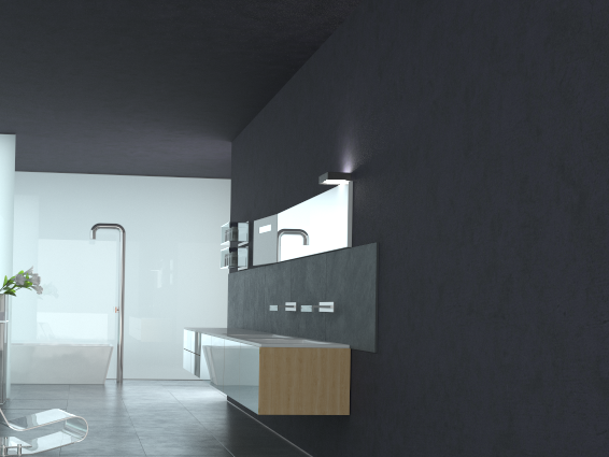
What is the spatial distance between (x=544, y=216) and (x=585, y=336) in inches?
26.1

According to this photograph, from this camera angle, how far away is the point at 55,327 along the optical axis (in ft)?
55.7

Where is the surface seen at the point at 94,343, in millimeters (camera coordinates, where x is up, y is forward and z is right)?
(-2099, 17104, -3843)

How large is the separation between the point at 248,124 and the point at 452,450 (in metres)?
7.80

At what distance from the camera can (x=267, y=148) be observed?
11.4 meters

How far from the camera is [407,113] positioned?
6.56m

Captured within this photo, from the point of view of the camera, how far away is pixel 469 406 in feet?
17.5

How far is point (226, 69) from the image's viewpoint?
9813 mm

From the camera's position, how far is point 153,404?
12.9m

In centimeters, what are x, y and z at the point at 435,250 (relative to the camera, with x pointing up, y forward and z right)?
(-14, 595, 79)

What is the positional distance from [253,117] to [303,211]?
132 inches

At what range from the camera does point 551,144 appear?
15.0ft

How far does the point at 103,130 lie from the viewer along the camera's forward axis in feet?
43.2

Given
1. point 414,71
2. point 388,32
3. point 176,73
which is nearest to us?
point 414,71

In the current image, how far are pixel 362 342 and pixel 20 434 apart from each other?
4.24 m

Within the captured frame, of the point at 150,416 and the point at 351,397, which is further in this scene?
the point at 150,416

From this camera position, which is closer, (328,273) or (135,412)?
(328,273)

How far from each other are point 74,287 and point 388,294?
11.4 meters

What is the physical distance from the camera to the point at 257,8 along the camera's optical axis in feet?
25.7

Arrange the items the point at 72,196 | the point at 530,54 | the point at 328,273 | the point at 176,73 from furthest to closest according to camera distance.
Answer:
the point at 72,196
the point at 176,73
the point at 328,273
the point at 530,54

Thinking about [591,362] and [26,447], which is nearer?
[591,362]

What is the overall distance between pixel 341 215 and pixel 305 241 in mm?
1287

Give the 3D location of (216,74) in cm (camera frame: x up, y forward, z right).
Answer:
(160, 1003, -92)
